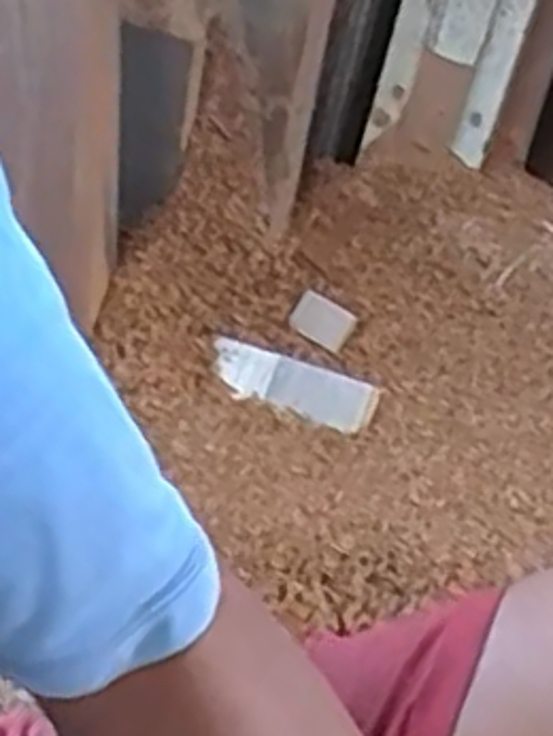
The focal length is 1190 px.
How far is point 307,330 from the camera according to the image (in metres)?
0.981

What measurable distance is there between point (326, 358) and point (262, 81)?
229mm

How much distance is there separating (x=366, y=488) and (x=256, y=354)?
0.483 ft

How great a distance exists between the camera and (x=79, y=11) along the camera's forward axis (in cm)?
79.3

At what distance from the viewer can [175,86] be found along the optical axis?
93.2 centimetres

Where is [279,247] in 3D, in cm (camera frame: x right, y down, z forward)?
(0.3, -10.1, 99.7)

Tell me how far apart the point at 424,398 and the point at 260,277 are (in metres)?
0.170

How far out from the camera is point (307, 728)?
1.232 feet

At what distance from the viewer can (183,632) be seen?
37.1 centimetres

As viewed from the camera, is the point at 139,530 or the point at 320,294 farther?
the point at 320,294

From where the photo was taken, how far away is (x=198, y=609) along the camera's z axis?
37.4cm

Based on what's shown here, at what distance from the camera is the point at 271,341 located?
0.975 meters

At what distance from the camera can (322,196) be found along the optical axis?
101.0cm

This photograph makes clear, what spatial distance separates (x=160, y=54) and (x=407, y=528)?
0.409 m

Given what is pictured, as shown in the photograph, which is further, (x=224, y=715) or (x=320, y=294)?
(x=320, y=294)

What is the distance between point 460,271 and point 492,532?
0.732ft

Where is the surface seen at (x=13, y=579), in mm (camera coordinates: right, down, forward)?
(-72, 58, 334)

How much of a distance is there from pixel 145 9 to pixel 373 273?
0.920 feet

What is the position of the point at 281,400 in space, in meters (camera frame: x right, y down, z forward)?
(0.005, 0.026, 0.951)

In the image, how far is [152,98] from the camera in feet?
3.101
